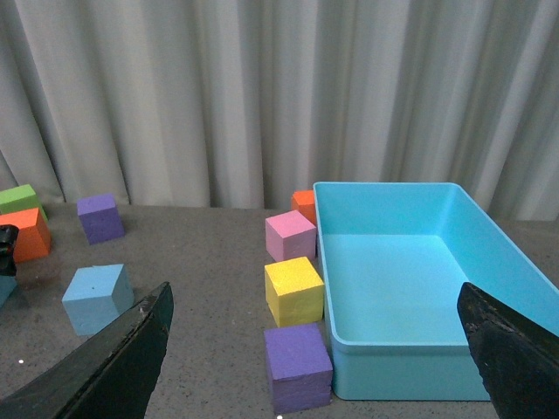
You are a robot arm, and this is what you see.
how much deeper in the frame is point [335, 201] than point [527, 335]
Use centimeters. No need to be exact. 52 centimetres
Check whether the distance from the camera to point [474, 123] exceeds 30 centimetres. Yep
Estimate the real-world distance between point [527, 335] and point [164, 74]. Use centimeters. No need to be exact. 62 centimetres
What's the z-distance of point [153, 107] from the camera? Use centimeters. No need to be exact. 61 centimetres
